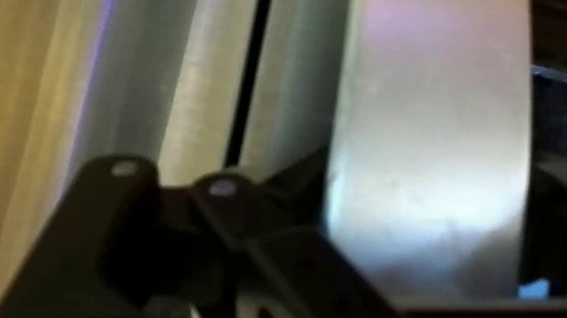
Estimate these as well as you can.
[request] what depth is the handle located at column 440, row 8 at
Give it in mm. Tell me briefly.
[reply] Looking through the camera, the handle located at column 440, row 8 is about 132mm away.
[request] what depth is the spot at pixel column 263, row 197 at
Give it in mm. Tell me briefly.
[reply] Looking through the camera, the spot at pixel column 263, row 197 is about 119mm away.
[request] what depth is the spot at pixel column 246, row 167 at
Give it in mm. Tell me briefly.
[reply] Looking through the camera, the spot at pixel column 246, row 167 is about 161mm away.
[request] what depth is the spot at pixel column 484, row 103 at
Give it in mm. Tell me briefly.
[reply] Looking through the camera, the spot at pixel column 484, row 103 is about 127mm away.
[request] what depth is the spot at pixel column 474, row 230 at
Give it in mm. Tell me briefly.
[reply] Looking through the camera, the spot at pixel column 474, row 230 is about 121mm away.
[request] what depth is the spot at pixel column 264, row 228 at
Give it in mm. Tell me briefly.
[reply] Looking through the camera, the spot at pixel column 264, row 228 is about 112mm away.
